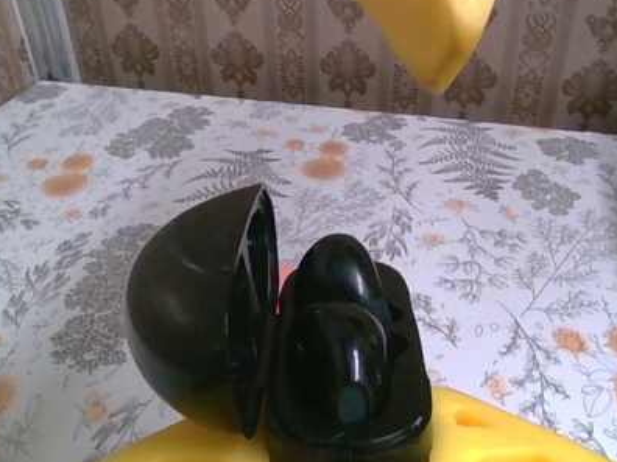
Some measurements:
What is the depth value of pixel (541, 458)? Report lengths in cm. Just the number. 6.9
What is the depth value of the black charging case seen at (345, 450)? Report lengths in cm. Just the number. 6.5
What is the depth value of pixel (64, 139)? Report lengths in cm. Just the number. 64.1
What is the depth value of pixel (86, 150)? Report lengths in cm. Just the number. 62.0
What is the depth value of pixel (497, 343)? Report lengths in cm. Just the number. 39.3
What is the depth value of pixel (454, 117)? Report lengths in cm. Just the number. 72.0
